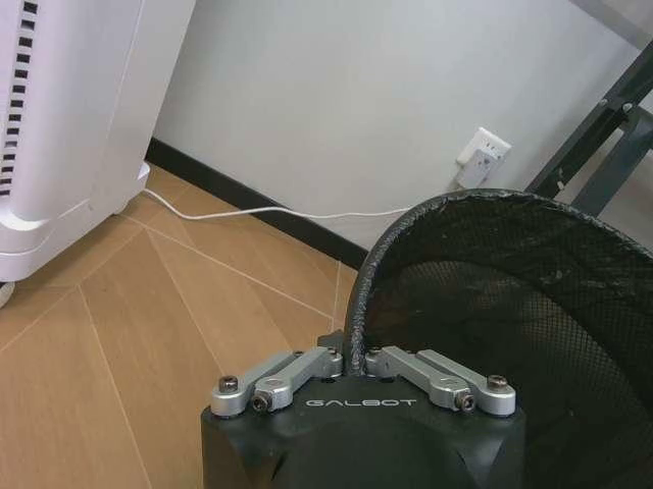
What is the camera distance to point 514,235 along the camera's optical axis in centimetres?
26.4

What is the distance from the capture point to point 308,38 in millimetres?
783

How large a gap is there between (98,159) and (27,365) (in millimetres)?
259

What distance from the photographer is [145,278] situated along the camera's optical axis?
64.4 cm

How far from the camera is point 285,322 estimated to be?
0.727 metres

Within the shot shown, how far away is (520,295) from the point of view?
279mm

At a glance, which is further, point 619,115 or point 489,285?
point 619,115

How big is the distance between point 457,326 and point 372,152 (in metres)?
0.650

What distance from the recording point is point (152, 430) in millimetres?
460

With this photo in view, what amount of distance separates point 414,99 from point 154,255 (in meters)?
0.589

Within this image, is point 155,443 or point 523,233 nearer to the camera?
point 523,233

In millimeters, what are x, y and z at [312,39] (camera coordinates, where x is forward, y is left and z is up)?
(783, 29, 415)

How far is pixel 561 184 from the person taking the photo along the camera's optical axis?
69.8 centimetres

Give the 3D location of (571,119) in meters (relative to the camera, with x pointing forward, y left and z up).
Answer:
(0.813, -0.501, 0.268)

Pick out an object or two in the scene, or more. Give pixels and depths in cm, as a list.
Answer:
- wall socket (482,155): 83.6 cm
- trash bin (510,295): 28.0 cm

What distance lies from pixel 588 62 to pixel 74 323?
981 millimetres

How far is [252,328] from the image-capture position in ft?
2.211

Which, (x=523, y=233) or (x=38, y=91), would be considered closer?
(x=523, y=233)
